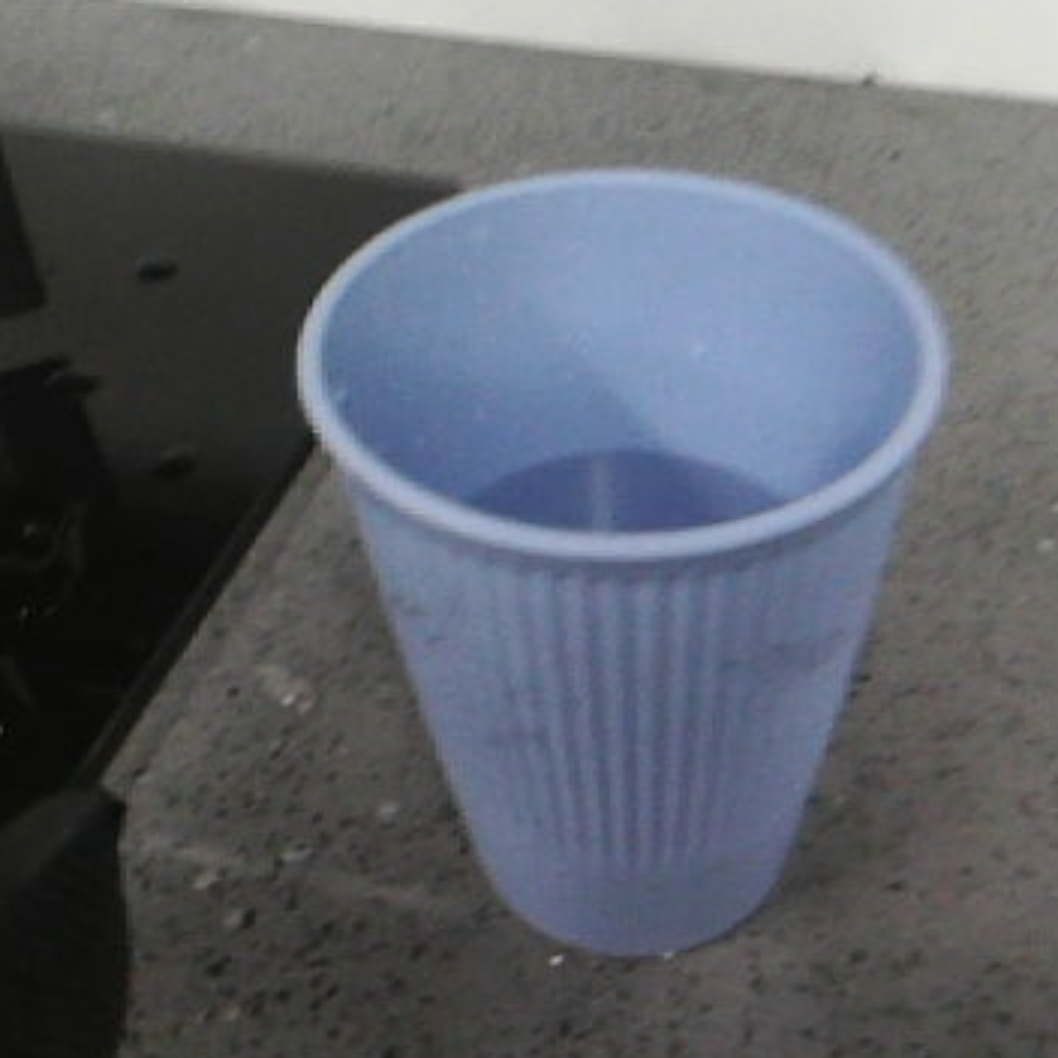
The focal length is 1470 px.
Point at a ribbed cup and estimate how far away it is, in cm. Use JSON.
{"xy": [620, 551], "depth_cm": 16.2}
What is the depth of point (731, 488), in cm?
22.8
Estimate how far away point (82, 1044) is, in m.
0.093
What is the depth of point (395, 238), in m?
0.206
